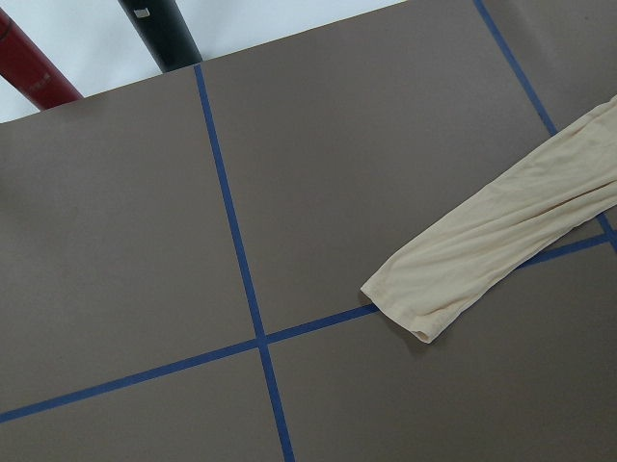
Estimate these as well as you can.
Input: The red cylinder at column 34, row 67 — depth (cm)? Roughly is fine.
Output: 60 centimeters.
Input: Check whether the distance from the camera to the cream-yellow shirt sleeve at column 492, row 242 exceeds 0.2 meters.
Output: Yes.
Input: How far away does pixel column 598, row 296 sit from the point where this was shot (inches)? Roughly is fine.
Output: 18 inches.
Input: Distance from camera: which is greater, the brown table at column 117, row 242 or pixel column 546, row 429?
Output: The brown table at column 117, row 242.
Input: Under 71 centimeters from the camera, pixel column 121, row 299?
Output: Yes.
